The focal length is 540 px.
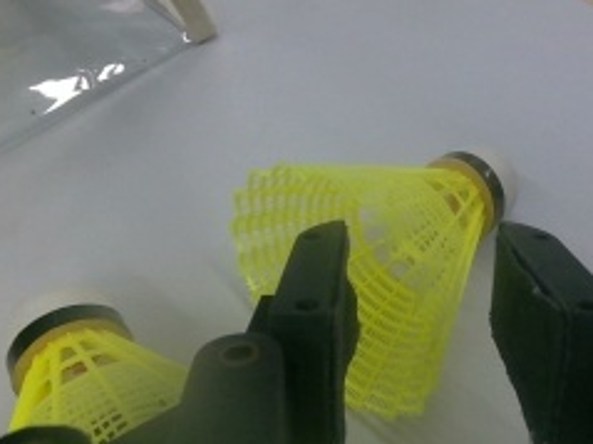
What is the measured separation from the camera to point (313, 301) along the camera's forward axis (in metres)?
0.07

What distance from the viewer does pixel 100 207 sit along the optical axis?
0.18 meters

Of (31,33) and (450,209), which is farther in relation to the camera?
(31,33)

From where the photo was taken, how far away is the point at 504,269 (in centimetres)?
8.6

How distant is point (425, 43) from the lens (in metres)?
0.22

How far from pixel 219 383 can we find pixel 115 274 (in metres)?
0.11

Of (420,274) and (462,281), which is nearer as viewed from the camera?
(462,281)

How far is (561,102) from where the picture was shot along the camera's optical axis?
0.634 feet

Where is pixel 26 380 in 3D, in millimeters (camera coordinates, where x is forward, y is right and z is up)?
(124, -57, -34)

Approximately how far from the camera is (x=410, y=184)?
0.459ft

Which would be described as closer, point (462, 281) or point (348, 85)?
point (462, 281)

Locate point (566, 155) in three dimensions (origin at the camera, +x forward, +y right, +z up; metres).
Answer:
(0.180, 0.096, 0.024)

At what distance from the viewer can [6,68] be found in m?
0.22

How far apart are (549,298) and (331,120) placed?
0.14m

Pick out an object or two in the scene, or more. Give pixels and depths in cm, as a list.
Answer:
- yellow shuttlecock [395,271]: 15.3 cm

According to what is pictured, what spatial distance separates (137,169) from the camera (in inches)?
7.53

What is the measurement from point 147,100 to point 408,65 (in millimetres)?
100

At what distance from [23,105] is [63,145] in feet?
0.09
